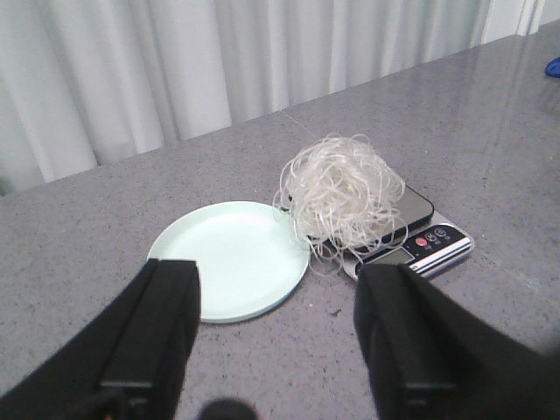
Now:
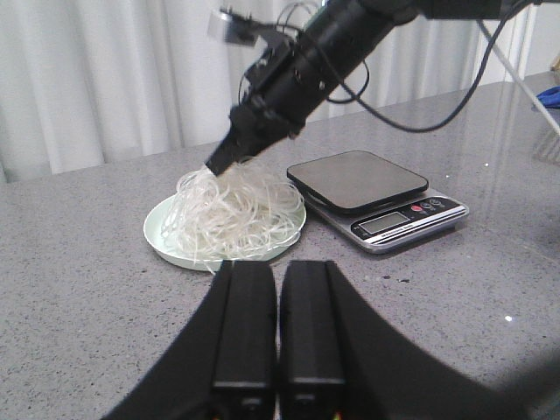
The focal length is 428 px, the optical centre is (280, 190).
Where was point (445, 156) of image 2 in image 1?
[451, 152]
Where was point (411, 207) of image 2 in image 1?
[416, 240]
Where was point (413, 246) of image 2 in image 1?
hidden
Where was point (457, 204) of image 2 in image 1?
[462, 235]
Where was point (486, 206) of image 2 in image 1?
[491, 228]
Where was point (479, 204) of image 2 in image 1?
[484, 225]
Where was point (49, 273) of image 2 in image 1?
[56, 323]
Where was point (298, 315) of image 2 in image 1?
on the gripper
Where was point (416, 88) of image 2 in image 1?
[423, 49]
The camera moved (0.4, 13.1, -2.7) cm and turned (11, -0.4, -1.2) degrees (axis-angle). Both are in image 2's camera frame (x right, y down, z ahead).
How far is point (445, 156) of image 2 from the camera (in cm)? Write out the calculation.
In image 1: (451, 152)
Lens distortion: small
Corrected for the turn = (451, 152) rotated by (-11, 0.4, 1.2) degrees = (455, 238)
Disparity in y = 238 − 156 = 82 px
Pixels from centre = 238 − 190 = 48 px
Depth = (focal length × move down − pixels from centre × move ahead) ÷ disparity = (428 × 13.1 − 48 × (-2.7)) ÷ 82 = (5606.8 − (-129.6)) ÷ 82 = 5736.4 ÷ 82 = 70.0 cm
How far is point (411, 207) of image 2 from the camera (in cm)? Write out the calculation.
In image 1: (416, 240)
Lens distortion: small
Corrected for the turn = (416, 240) rotated by (-11, 0.4, 1.2) degrees = (423, 330)
Disparity in y = 330 − 207 = 123 px
Pixels from centre = 330 − 190 = 140 px
Depth = (focal length × move down − pixels from centre × move ahead) ÷ disparity = (428 × 13.1 − 140 × (-2.7)) ÷ 123 = (5606.8 − (-378)) ÷ 123 = 5984.8 ÷ 123 = 48.7 cm
